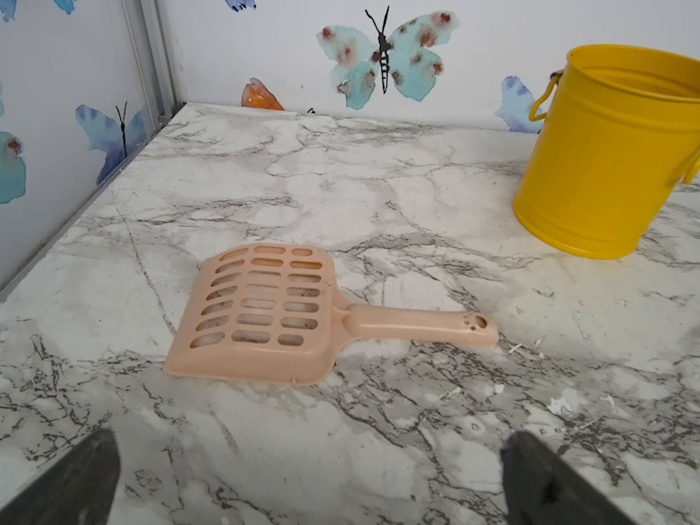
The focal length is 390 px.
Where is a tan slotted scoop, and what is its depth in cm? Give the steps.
Location: (268, 324)
Opposite edges: (187, 306), (497, 331)
Apparent size = sqrt((497 - 187)^2 + (331 - 306)^2) = 311 px
True size ≈ 18.8 cm
Depth = focal length * true size / apparent size = 390 * 18.8 / 311 = 23.6 cm
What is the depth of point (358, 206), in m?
0.333
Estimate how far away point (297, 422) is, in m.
0.202
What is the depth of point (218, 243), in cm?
29.7
